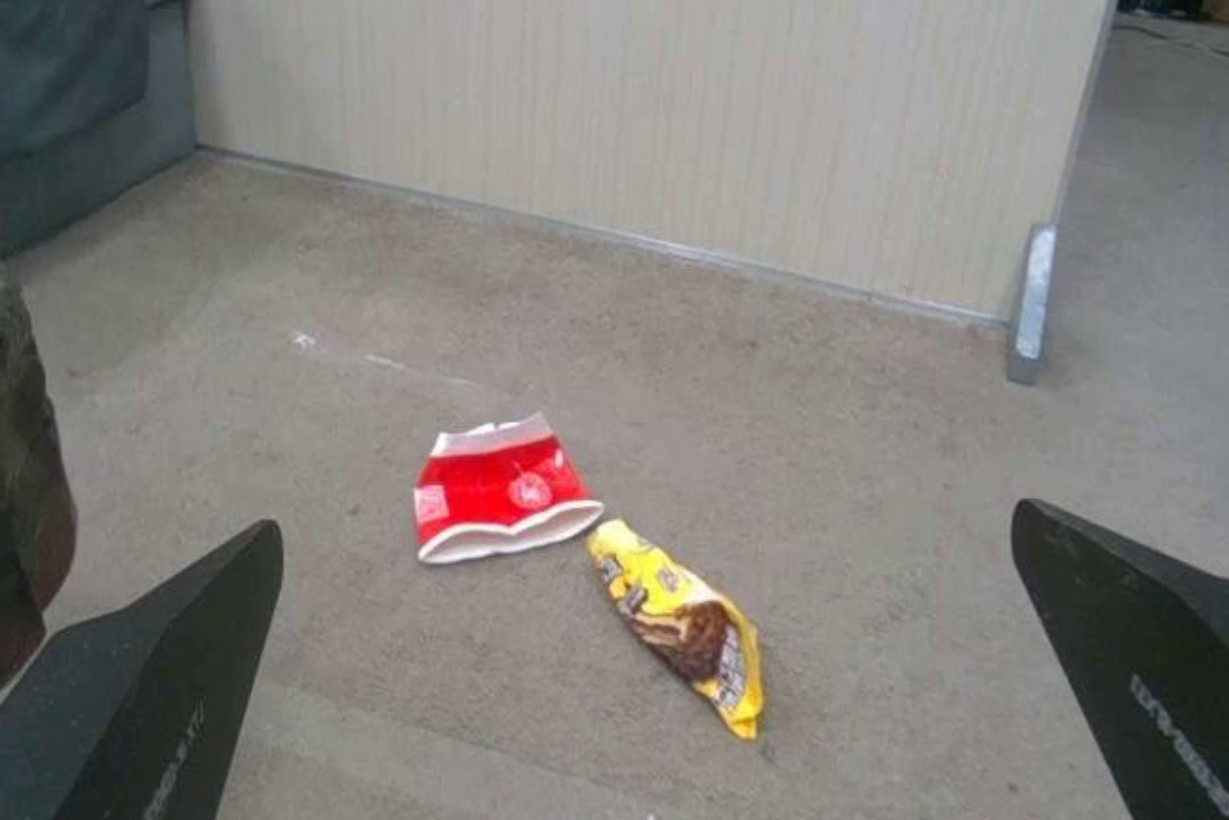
the yellow wrapper seen at column 695, row 626 span: 18.8 cm
width across the red packet seen at column 497, row 488: 15.2 cm
the yellow wrapper seen at column 695, row 626 compared to the red packet seen at column 497, row 488, nearer: the yellow wrapper
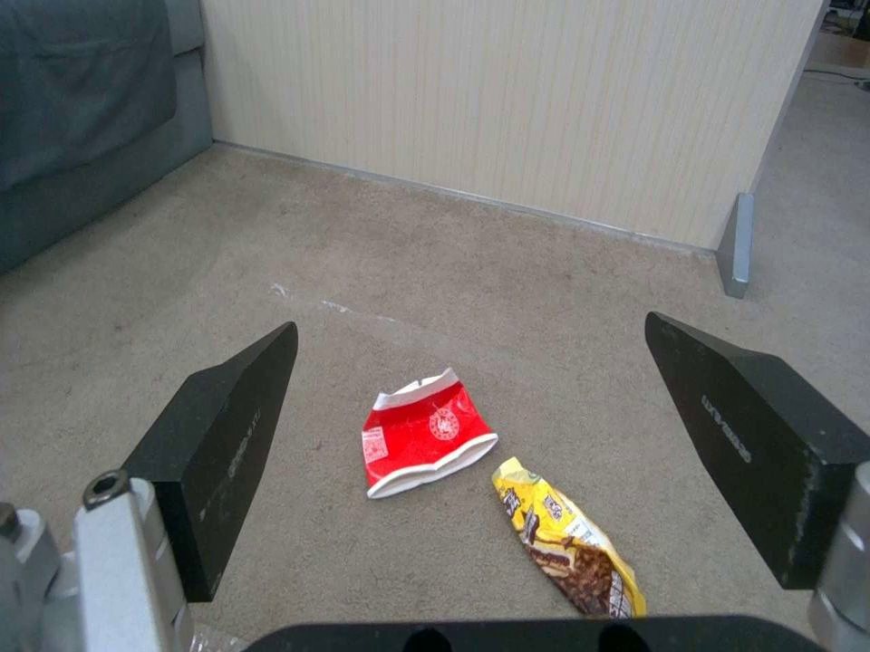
the red-and-white packet seen at column 424, row 431 span: 15.2 cm
the red-and-white packet seen at column 424, row 431 compared to the yellow snack wrapper seen at column 566, row 544, nearer: the yellow snack wrapper
